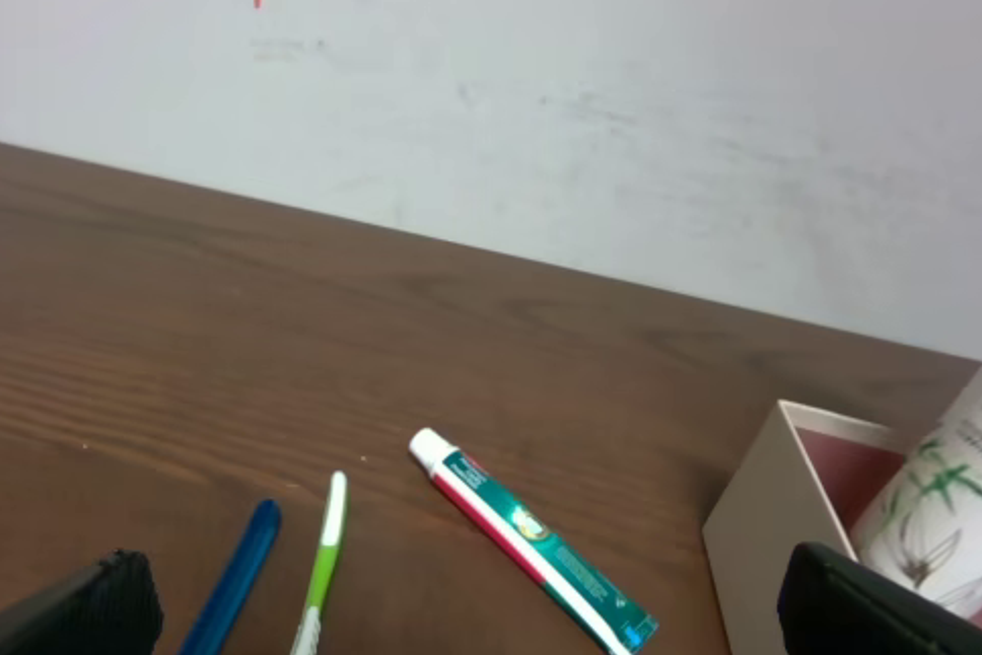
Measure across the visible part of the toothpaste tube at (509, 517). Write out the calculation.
Actual size: about 14.4 cm
Endpoints: (420, 431), (640, 644)
Apparent size = sqrt((640 - 420)^2 + (644 - 431)^2) = 306 px
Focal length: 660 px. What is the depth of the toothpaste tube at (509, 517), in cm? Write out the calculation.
Distance from the camera = focal length * actual size / apparent size = 660 * 14.4 / 306 = 31.1 cm
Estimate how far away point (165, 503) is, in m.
0.300
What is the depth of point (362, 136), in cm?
56.9
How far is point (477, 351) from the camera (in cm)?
46.4
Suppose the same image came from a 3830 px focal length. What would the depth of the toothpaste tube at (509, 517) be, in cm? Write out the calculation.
Distance from the camera = focal length * actual size / apparent size = 3830 * 14.4 / 306 = 180.2 cm
